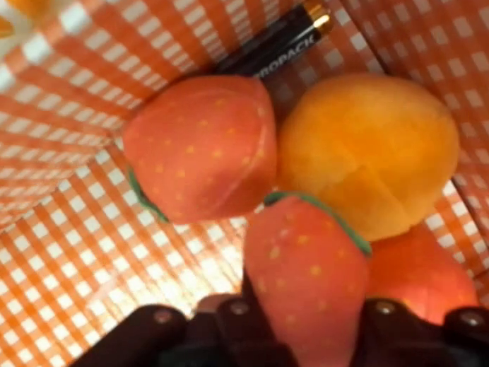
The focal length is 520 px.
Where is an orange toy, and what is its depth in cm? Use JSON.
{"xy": [369, 134], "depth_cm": 15.7}
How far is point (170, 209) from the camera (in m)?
0.17
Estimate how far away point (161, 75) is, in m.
0.17
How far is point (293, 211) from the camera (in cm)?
14.3
